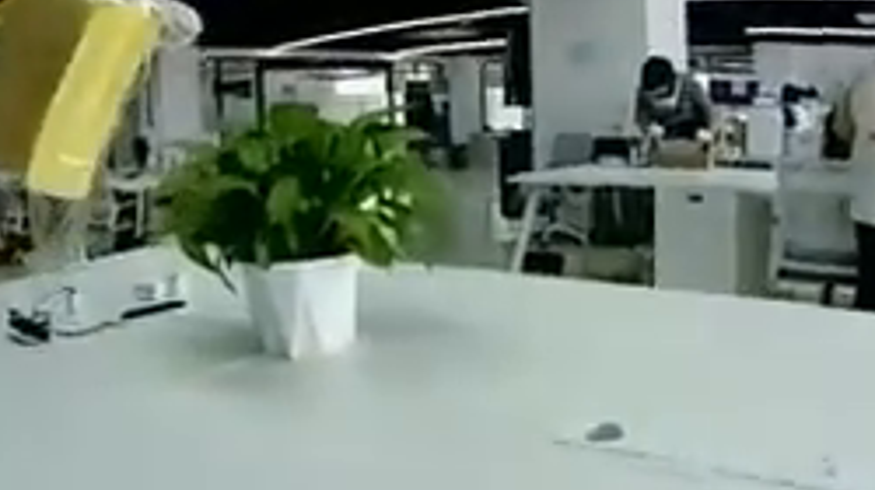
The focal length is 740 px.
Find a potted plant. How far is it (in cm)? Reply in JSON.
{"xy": [302, 201], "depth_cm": 80.3}
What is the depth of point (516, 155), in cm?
599.9
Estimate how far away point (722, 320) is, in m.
1.017
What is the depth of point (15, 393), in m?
0.819
